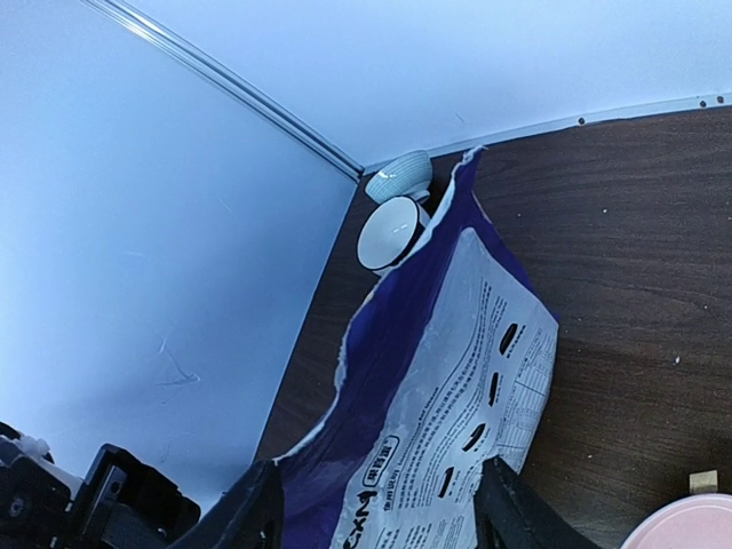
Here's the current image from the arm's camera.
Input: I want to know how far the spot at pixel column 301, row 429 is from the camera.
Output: 568 millimetres.
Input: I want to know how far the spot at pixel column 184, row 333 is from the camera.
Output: 607 millimetres.
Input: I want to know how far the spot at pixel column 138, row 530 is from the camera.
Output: 114 millimetres.
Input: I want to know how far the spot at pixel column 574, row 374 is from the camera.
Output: 321 millimetres.
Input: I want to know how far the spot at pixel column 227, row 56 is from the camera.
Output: 591 millimetres.
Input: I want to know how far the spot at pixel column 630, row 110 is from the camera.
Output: 383 millimetres.
